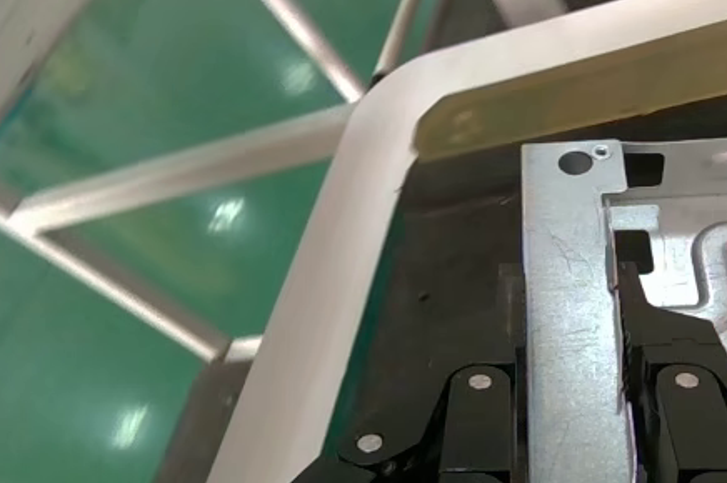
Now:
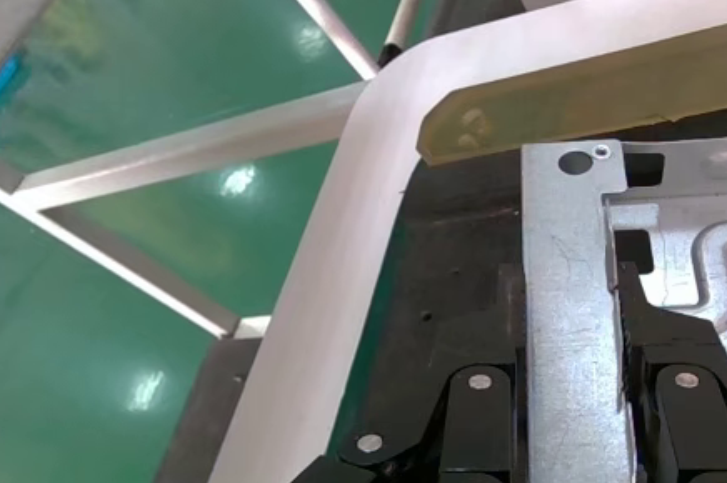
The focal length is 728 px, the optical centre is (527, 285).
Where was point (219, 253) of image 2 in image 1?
[210, 276]
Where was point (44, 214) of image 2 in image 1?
[39, 236]
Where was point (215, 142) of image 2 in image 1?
[212, 161]
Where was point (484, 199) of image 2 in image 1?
[477, 188]
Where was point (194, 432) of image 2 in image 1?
[185, 453]
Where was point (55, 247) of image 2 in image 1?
[49, 270]
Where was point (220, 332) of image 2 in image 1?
[211, 354]
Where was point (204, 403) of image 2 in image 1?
[195, 425]
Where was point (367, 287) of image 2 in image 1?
[365, 281]
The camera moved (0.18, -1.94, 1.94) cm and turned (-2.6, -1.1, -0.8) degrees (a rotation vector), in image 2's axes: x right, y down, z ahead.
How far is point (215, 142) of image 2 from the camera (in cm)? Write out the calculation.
In image 1: (212, 161)
Lens distortion: small
Corrected for the turn = (212, 161) rotated by (2.6, 1.1, 0.8) degrees = (228, 124)
Disparity in y = 124 − 142 = -18 px
Pixels from centre = 124 − 285 = -161 px
Depth = (focal length × move down − pixels from centre × move ahead) / disparity = (728 × (-1.94) − (-161) × 1.94) / (-18) = (-1412.32 − (-312.34)) / (-18) = -1099.98 / (-18) = 61.1 cm
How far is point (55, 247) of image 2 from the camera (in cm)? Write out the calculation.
In image 1: (49, 270)
Lens distortion: small
Corrected for the turn = (49, 270) rotated by (2.6, 1.1, 0.8) degrees = (68, 231)
Disparity in y = 231 − 247 = -16 px
Pixels from centre = 231 − 285 = -54 px
Depth = (focal length × move down − pixels from centre × move ahead) / disparity = (728 × (-1.94) − (-54) × 1.94) / (-16) = (-1412.32 − (-104.76)) / (-16) = -1307.56 / (-16) = 81.7 cm
